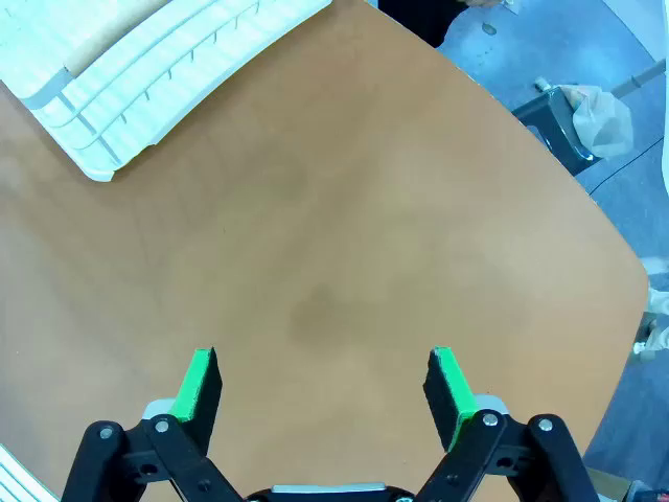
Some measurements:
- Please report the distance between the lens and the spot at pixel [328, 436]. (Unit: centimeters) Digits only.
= 30.0
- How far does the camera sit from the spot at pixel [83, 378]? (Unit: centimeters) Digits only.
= 26.4
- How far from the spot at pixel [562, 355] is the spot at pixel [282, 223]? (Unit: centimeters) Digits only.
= 32.4
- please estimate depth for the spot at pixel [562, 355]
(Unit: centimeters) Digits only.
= 35.1
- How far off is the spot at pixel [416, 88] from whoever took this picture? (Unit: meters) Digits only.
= 0.348
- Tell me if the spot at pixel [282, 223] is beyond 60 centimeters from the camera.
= no
